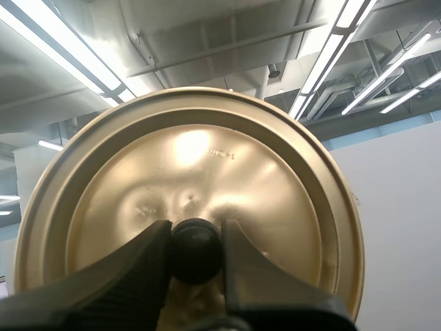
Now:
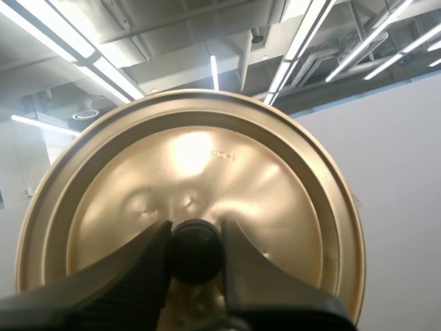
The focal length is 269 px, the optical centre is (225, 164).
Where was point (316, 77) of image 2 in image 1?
[332, 110]
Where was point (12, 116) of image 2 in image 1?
[39, 142]
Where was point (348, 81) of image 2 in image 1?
[364, 114]
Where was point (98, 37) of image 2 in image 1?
[124, 71]
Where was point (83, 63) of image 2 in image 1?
[108, 95]
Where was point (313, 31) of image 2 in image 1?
[329, 66]
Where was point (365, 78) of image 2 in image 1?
[382, 111]
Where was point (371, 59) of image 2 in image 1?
[387, 94]
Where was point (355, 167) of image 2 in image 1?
[376, 206]
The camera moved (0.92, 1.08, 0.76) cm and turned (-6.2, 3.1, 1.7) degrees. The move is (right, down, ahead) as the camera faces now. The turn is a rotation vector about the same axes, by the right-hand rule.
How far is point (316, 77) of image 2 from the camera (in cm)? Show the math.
Match in image 1: (332, 110)
Lens distortion: small
Corrected for the turn = (332, 110) rotated by (6.2, -3.1, -1.7) degrees = (316, 77)
Parallax in x = 316 − 316 = 0 px, too small to triangulate
Depth ≈ 543.2 cm
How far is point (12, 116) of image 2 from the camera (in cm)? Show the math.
Match in image 1: (39, 142)
Lens distortion: small
Corrected for the turn = (39, 142) rotated by (6.2, -3.1, -1.7) degrees = (13, 117)
Parallax in x = 13 − 12 = 1 px, too small to triangulate
Depth ≈ 278.6 cm
